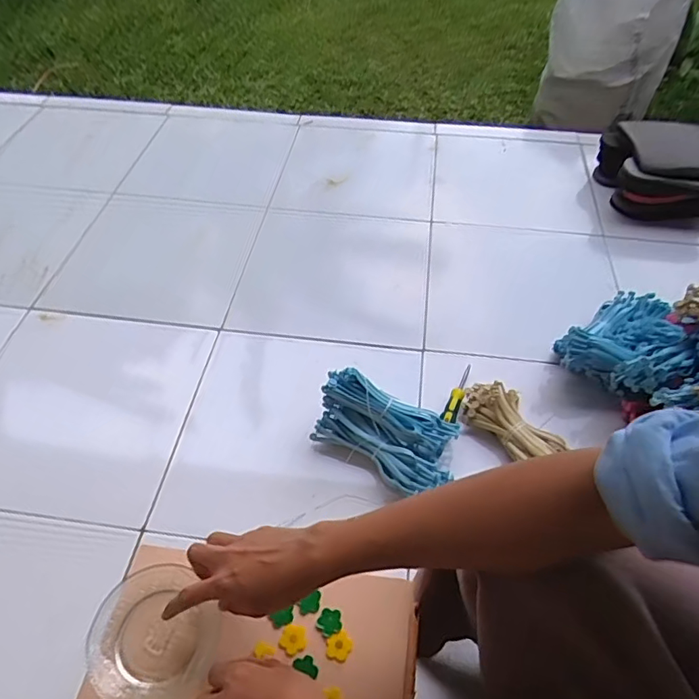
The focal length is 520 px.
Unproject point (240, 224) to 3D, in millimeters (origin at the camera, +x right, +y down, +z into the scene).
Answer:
(-308, -352, 1470)

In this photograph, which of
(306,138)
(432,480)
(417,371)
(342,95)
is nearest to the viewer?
(432,480)

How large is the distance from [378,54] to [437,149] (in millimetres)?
1077

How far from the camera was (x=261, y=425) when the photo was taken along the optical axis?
1031 millimetres

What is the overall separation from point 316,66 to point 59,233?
1.307 meters

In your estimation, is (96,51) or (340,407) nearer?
(340,407)

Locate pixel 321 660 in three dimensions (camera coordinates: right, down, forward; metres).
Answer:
(-0.025, 0.274, 0.461)

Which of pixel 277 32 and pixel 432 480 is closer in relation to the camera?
pixel 432 480

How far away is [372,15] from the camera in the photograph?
243.5cm

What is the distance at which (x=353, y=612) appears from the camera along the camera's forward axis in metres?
0.481

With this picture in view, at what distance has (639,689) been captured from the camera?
35.8cm

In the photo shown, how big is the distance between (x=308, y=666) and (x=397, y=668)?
7.8cm

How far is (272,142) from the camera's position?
1.482m

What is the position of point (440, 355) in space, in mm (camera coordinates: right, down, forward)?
(166, 11, 953)

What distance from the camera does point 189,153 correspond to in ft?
4.941

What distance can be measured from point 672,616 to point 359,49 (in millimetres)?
2281

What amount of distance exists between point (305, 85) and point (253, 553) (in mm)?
1985

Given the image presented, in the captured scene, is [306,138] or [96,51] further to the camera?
[96,51]

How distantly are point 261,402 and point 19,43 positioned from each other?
2.099m

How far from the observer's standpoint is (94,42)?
215.9 centimetres

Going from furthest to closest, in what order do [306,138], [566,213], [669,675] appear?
[306,138], [566,213], [669,675]

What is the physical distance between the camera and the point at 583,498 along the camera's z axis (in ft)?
1.075

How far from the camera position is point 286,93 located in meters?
1.996
